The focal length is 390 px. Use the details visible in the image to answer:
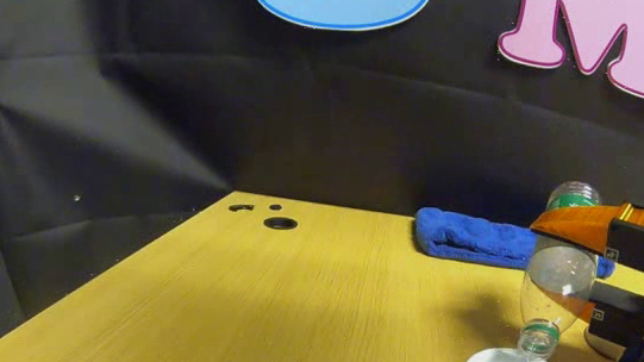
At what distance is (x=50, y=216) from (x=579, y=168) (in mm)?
981

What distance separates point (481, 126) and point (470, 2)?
0.757ft

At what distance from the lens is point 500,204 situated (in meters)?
0.636

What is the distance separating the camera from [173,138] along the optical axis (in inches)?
27.23

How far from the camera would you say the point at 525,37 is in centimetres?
50.2

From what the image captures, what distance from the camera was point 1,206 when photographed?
0.515m

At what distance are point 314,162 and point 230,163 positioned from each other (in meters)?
0.163

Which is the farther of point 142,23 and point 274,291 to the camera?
point 142,23

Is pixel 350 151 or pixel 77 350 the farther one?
pixel 350 151

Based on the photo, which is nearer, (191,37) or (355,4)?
(355,4)

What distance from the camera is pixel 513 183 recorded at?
2.014 ft

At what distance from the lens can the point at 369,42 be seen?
558mm

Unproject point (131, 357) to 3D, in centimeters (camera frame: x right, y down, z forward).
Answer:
(-15.4, 15.9, 24.9)

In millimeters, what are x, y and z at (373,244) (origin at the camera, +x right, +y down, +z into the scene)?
(78, 108, 562)

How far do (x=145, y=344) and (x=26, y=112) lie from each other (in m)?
0.558

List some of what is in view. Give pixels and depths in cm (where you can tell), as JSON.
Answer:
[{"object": "clear water bottle", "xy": [548, 293]}, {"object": "wooden table", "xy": [169, 335], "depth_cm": 29.0}, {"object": "blue cloth", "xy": [485, 237], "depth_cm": 57.6}]

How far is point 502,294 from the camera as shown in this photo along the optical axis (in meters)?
0.430

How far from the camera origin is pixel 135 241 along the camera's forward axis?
71.7cm
